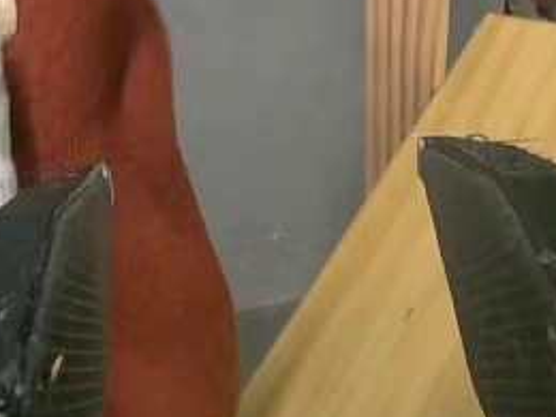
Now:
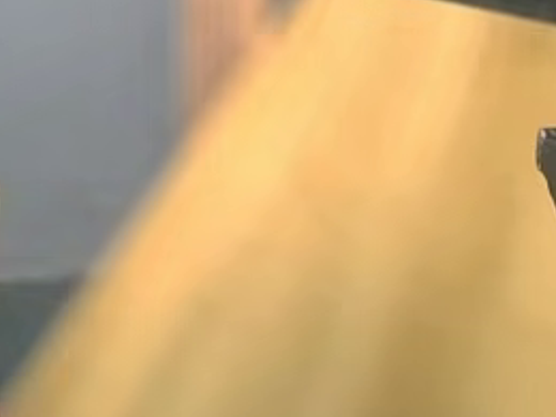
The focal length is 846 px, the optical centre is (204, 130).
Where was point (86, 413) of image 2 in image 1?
[329, 410]
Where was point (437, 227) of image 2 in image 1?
out of view
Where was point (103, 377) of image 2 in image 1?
[340, 381]
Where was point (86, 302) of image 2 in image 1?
[318, 320]
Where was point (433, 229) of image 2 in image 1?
out of view
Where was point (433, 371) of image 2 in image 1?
out of view
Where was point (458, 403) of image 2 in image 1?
out of view
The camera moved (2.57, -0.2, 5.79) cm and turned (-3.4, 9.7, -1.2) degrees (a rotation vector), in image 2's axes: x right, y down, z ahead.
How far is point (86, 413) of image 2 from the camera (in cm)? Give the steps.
In image 1: (329, 410)
Lens distortion: small
Corrected for the turn = (329, 410) rotated by (3.4, -9.7, 1.2) degrees = (179, 354)
Shift in x = 179 − 86 = 93 px
Pixels from centre = 179 − 204 = -25 px
Depth = (focal length × move right − pixels from centre × move ahead) / shift = (846 × 2.57 − (-25) × 5.79) / 93 = (2174.22 − (-144.75)) / 93 = 2318.97 / 93 = 24.9 cm
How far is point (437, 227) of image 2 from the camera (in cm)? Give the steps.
In image 1: out of view, so can't triangulate
Depth ≈ 31.5 cm
